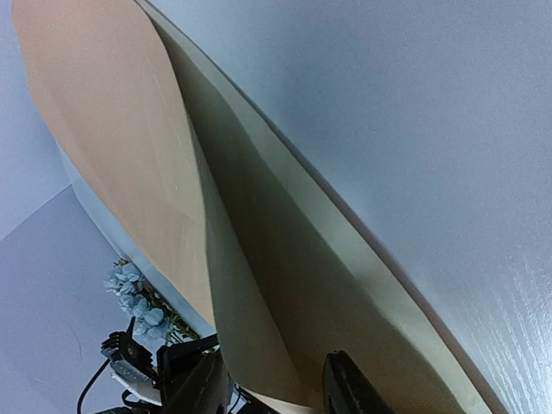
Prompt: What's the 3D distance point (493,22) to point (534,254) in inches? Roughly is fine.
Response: 2 inches.

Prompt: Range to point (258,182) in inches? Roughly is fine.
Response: 4 inches.

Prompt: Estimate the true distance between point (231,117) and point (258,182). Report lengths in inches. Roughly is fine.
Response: 1 inch.

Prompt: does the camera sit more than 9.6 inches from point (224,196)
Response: No.

